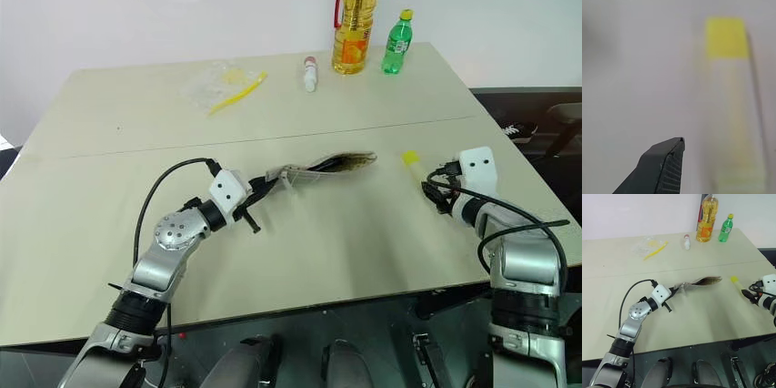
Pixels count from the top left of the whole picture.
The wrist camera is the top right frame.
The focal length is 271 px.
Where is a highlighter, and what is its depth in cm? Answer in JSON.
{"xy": [735, 108], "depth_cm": 15.4}
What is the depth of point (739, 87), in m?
0.162
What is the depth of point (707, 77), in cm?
16.4
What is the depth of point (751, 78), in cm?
16.7
